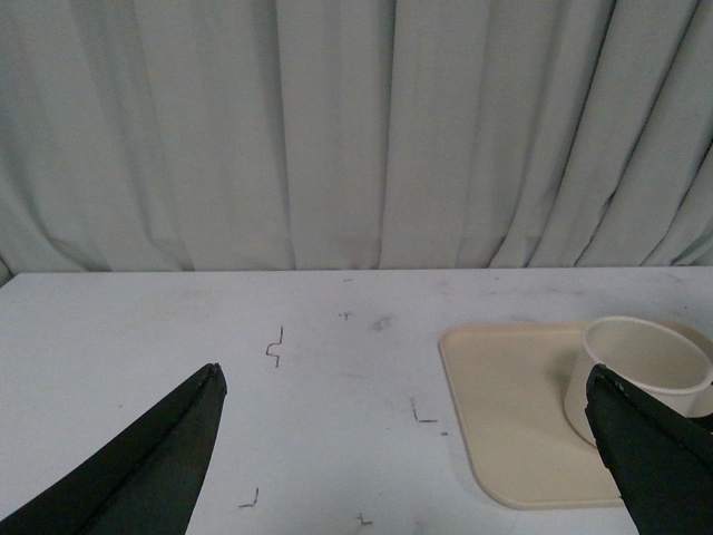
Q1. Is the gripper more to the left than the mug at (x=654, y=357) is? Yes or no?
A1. yes

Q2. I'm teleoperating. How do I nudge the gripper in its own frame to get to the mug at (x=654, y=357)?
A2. right: 25.4 cm; down: 18.7 cm; forward: 22.1 cm

